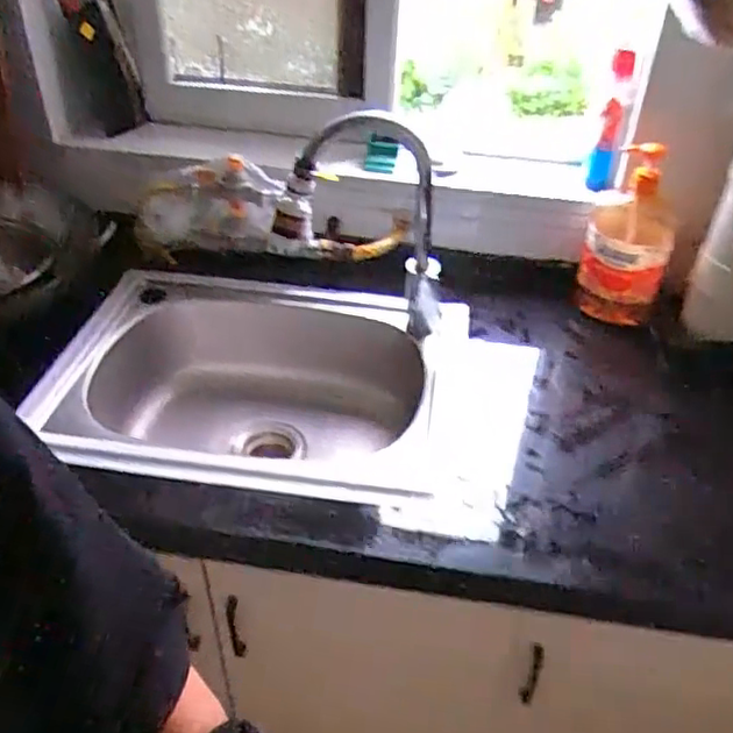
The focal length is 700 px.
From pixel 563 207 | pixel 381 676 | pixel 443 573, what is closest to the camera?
pixel 443 573

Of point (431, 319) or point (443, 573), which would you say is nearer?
point (443, 573)

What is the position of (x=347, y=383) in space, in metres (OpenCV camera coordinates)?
(-0.029, 0.025, 1.082)

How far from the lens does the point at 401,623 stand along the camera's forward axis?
2.829 ft

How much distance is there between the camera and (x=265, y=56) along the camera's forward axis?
1.066 meters

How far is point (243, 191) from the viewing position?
0.986 meters

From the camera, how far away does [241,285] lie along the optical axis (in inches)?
42.30

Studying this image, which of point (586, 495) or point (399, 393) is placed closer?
point (586, 495)

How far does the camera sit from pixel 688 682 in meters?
0.804

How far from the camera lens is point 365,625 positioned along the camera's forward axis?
0.869 meters

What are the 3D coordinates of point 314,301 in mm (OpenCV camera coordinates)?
(-78, -98, 1059)

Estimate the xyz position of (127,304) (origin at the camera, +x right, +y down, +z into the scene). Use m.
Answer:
(-0.364, -0.095, 1.079)

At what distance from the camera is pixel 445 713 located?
0.921m

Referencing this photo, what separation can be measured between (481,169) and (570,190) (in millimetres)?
139

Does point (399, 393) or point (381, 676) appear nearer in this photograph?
point (381, 676)

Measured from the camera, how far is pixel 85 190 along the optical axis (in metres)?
1.041

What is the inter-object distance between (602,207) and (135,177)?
67.3 cm

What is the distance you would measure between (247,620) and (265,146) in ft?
2.360

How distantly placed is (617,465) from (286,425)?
1.617ft

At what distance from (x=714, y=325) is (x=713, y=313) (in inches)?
0.81

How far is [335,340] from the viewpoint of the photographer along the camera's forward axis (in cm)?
107.2

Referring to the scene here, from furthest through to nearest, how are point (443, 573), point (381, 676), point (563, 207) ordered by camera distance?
point (563, 207) > point (381, 676) > point (443, 573)

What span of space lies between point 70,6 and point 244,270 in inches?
17.90
